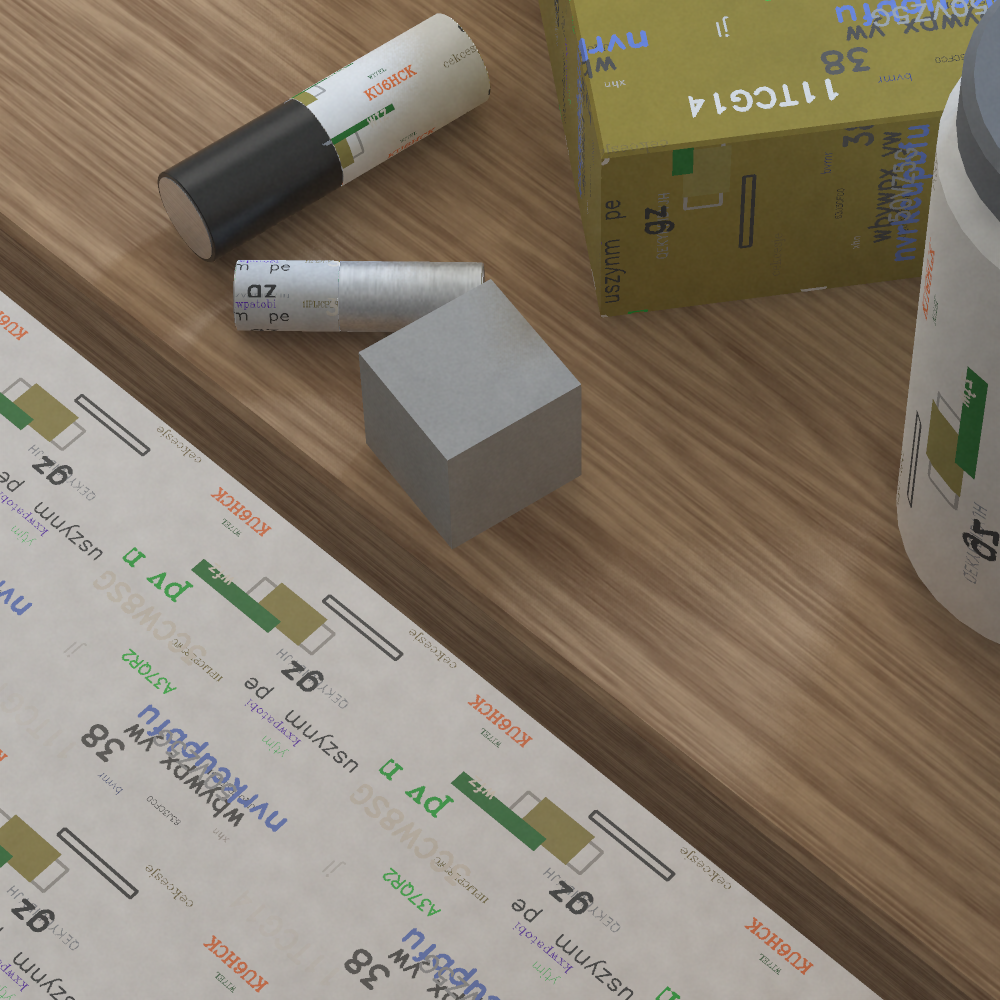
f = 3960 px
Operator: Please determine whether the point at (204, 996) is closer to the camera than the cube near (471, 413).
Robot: no
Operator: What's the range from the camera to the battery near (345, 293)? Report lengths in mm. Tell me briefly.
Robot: Estimated at 792mm.
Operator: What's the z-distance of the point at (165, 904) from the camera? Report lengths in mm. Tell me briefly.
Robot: The point at (165, 904) sits about 1610mm away.
